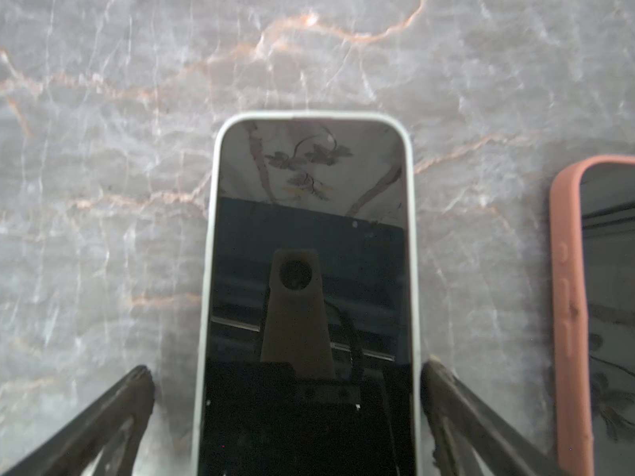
(1) For a student exercise: find the displacement, in the gripper frame, from the fingertips to the pale case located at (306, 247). Measure in millimetres. A rough figure will do. Just the number. Use signs: + is left and down and forward.
Solution: (-9, -38, 23)
(2) sideways offset the pink-cased phone vs gripper
Measure in millimetres. A rough figure will do. Just the number. Use signs: + is left.
Solution: -101
(3) Find the gripper-frame vertical offset from the pointing axis to the pink-cased phone. Measure in millimetres. A rough figure will do. Just the number. Count down as positive.
Solution: -21
(4) What's the remaining forward stroke to the pink-cased phone? Measure in millimetres. A rough figure will do. Just the number.
Solution: 10
